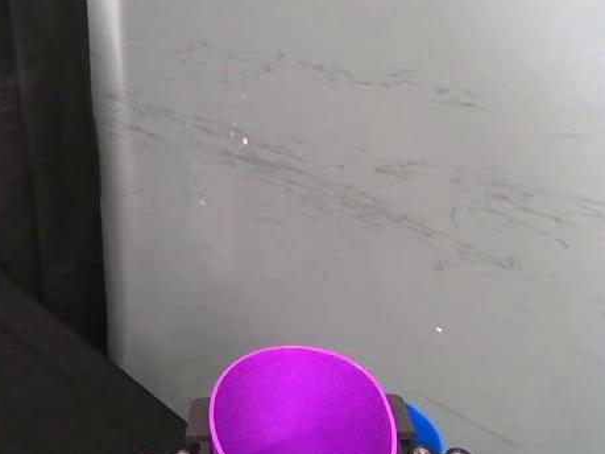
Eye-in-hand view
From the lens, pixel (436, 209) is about 54.6 cm away.
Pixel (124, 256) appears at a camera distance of 99.4 cm.
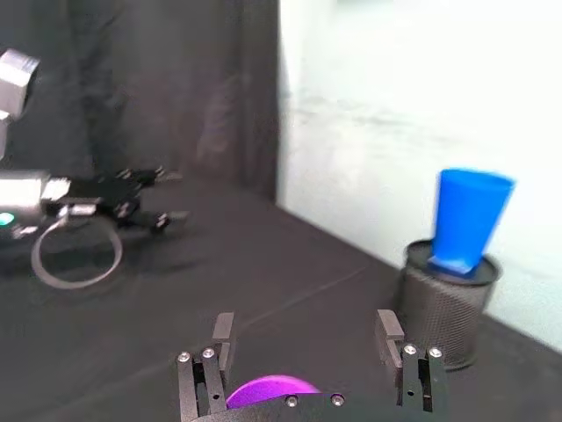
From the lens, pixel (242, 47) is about 87.5 cm away.
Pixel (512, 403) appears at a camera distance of 29.5 cm.
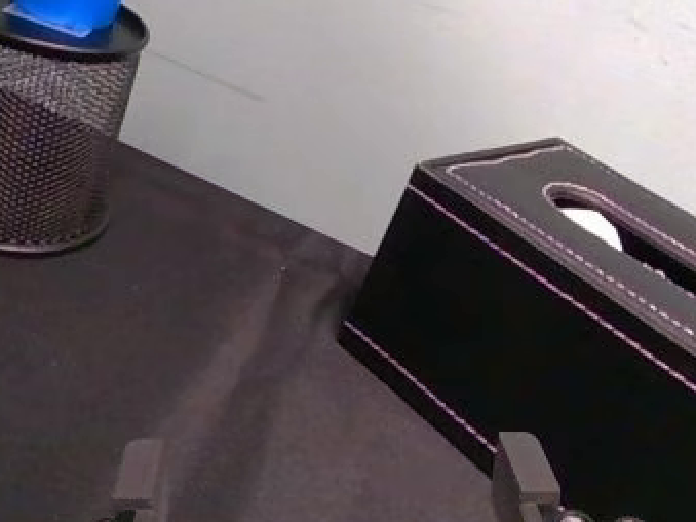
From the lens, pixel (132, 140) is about 75.4 cm away.
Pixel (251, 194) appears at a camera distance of 74.5 cm.
